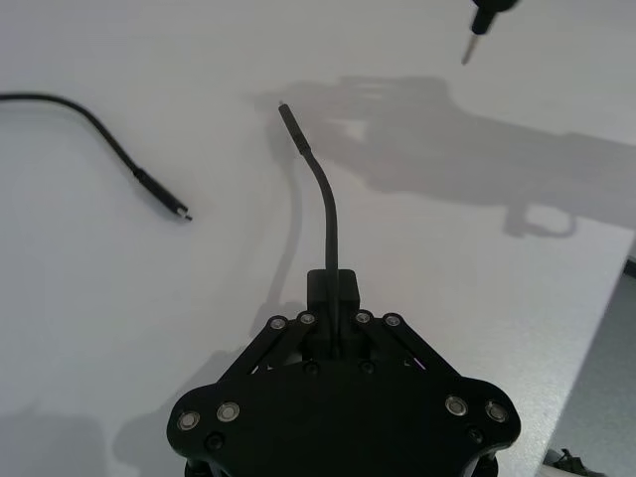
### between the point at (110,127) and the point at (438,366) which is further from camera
The point at (110,127).

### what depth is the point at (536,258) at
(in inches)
About 8.2 inches.

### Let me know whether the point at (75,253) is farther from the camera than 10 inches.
No.

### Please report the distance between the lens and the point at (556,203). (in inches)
About 9.1 inches.

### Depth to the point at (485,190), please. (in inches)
About 9.1 inches.

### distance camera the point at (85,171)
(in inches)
About 8.4 inches.

